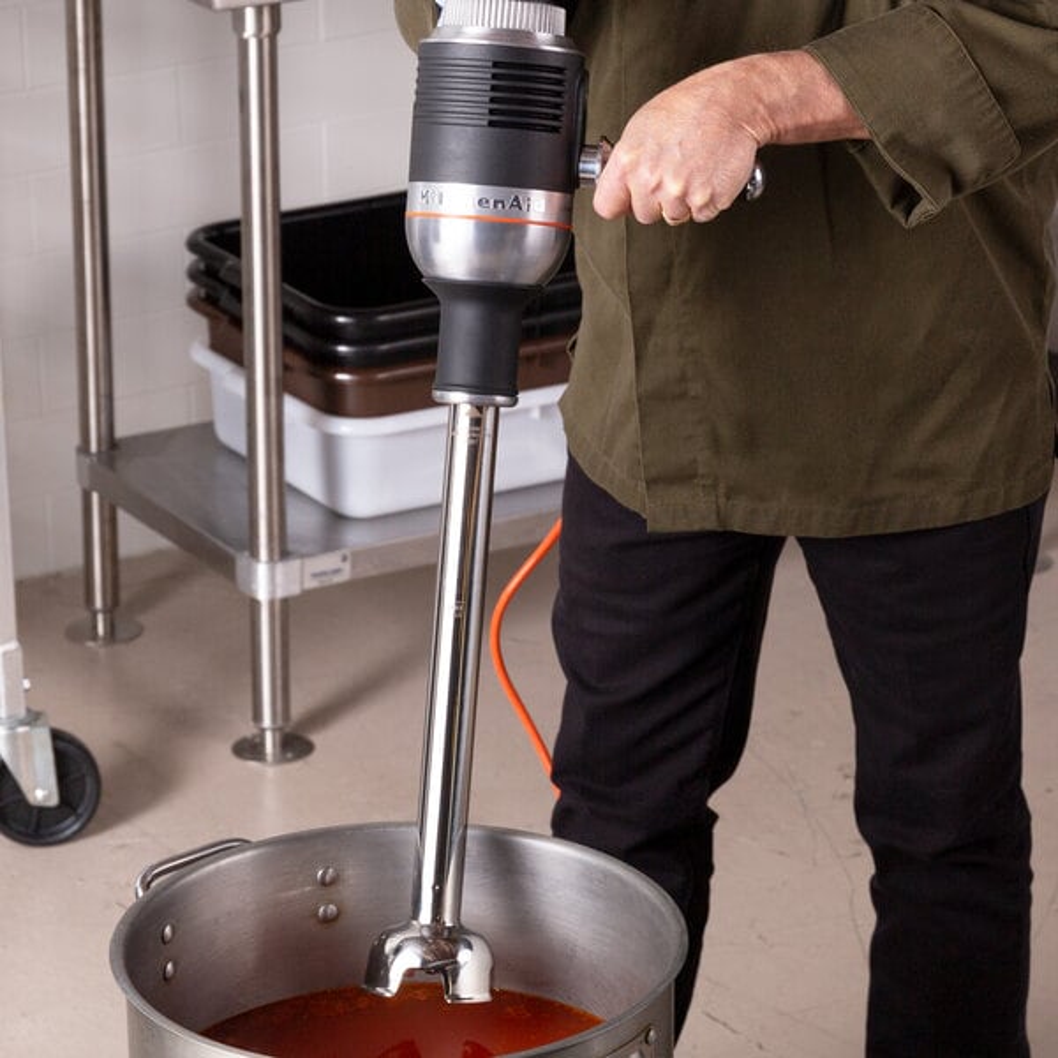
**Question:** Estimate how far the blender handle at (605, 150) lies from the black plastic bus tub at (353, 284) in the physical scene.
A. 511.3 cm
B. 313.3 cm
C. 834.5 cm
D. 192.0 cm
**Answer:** D. 192.0 cm

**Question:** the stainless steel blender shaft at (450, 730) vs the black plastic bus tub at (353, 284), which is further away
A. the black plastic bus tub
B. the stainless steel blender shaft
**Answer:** A. the black plastic bus tub

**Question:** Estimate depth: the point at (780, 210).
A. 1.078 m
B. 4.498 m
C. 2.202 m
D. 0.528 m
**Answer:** C. 2.202 m

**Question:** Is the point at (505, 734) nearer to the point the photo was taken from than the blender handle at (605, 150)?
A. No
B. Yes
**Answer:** A. No

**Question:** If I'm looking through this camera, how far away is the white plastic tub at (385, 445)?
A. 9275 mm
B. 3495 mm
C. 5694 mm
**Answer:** B. 3495 mm

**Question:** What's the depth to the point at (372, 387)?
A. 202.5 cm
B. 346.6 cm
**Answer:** B. 346.6 cm

